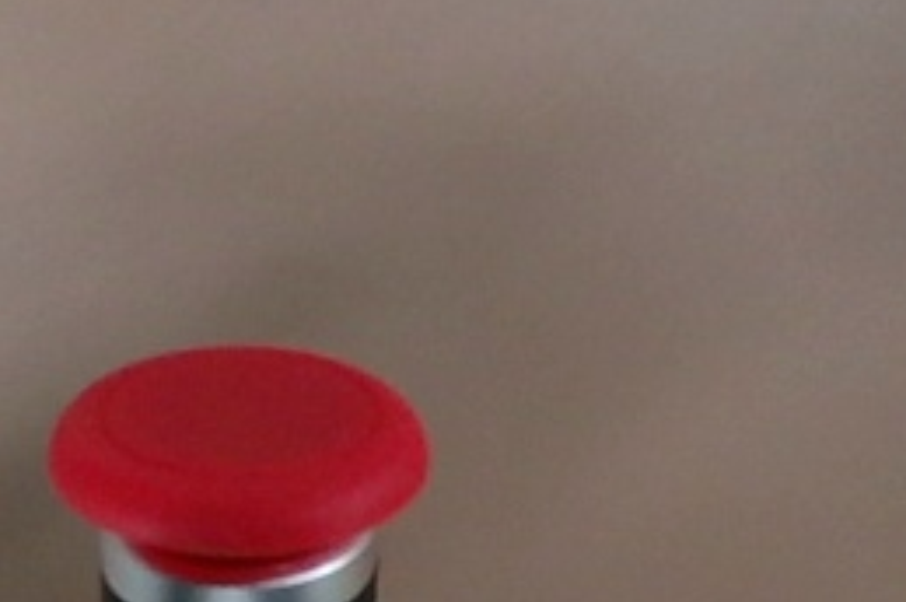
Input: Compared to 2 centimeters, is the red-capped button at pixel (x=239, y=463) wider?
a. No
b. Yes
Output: b
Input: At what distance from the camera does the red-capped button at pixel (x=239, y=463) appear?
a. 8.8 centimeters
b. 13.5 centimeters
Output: b
